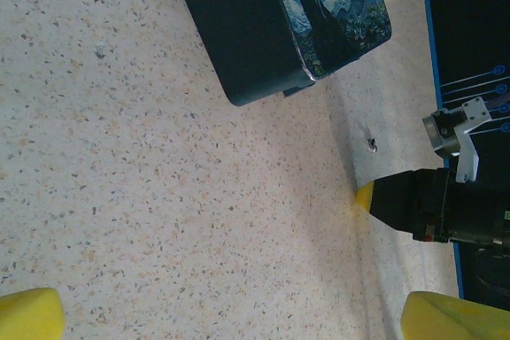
How far away does the key at <371, 142> sit from the point where this was shot?
437 millimetres
Where is the painted tin at <297, 22> left-right relative to the gripper fingers, and how far?
40 millimetres to the right
How far forward along the gripper's axis does the painted tin at <297, 22> sit relative to the gripper's fingertips?
171 millimetres
Operator question: is the key at <371, 142> on the right of the gripper?
yes
Up or down in the image to point at the painted tin at <297, 22>?
up
